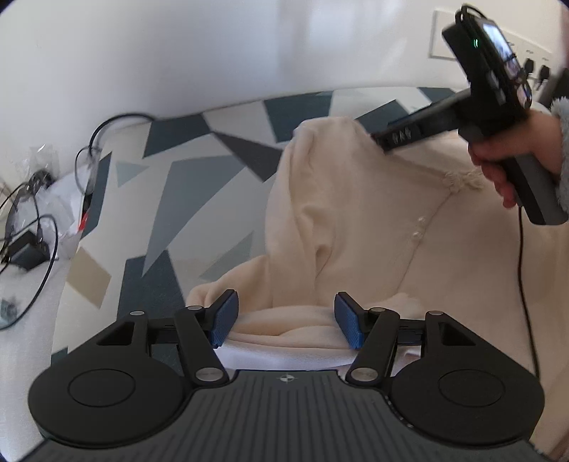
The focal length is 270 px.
Work out how far the white wall at pixel x=213, y=53 is from the patterned floor mat at pixel x=185, y=192. Measure in inches. A rough figure will do.
8
Need to know the nearer one: the point at x=319, y=80 or the patterned floor mat at pixel x=185, y=192.
patterned floor mat at pixel x=185, y=192
Give the depth of the white wall at pixel x=213, y=53 relative to the camera. Measure in inches. A rough figure will do.
12
